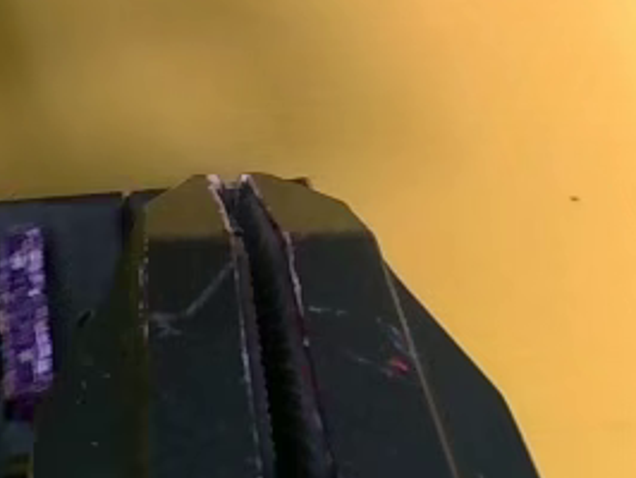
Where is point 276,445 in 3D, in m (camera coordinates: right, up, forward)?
(-0.003, -0.014, 0.068)

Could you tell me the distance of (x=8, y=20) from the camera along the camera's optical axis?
0.14 meters

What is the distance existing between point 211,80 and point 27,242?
45 mm

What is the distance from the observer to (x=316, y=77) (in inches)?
5.81

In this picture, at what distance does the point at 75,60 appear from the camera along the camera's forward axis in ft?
0.45

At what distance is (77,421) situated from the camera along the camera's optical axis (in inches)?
2.56

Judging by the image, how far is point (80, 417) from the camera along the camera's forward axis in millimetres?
65

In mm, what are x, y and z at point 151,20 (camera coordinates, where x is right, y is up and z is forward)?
(-26, 34, 143)

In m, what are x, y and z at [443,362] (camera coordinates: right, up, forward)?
(0.009, -0.009, 0.072)

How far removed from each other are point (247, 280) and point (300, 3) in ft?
0.28

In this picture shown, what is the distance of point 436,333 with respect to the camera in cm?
7.5

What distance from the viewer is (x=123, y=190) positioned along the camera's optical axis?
0.13 metres

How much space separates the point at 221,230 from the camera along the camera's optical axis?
80 millimetres

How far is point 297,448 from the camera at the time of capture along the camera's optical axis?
2.57 inches

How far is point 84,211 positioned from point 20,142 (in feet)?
0.06

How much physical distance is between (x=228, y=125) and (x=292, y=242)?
2.57 inches

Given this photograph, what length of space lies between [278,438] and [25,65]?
0.284 feet
